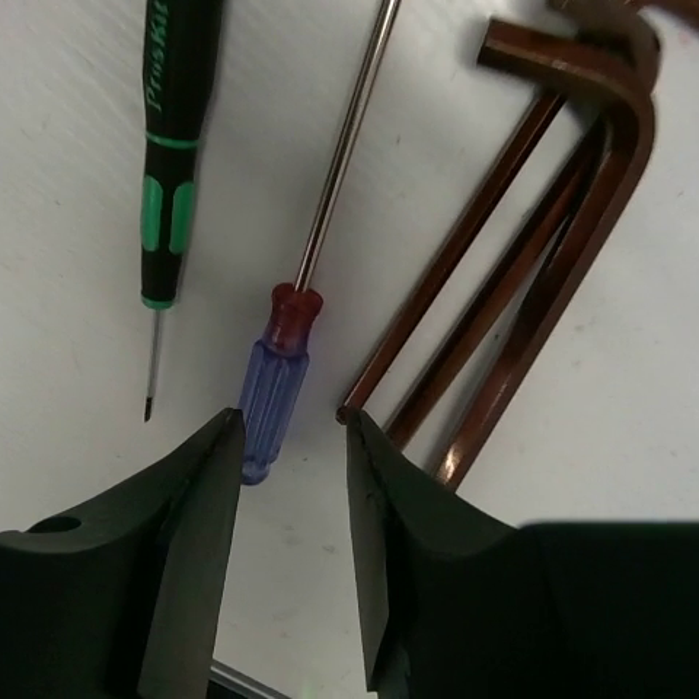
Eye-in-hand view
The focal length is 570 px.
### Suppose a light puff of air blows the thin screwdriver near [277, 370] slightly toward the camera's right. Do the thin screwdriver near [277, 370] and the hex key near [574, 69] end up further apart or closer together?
closer together

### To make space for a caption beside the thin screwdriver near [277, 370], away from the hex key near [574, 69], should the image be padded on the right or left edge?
left

